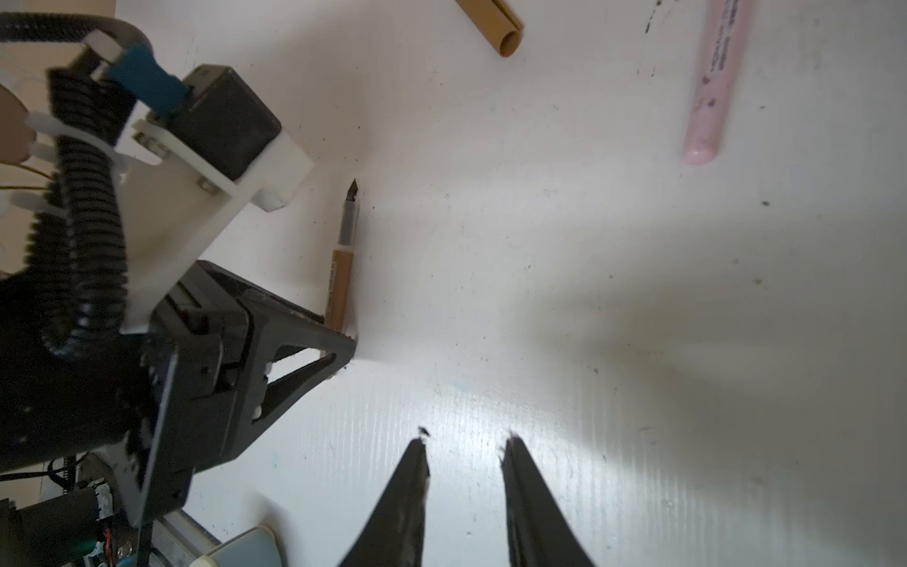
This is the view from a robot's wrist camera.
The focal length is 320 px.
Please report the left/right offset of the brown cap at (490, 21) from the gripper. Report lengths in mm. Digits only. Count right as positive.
15

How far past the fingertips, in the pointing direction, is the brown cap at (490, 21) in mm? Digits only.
136

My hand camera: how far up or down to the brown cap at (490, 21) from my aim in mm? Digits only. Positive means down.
-123

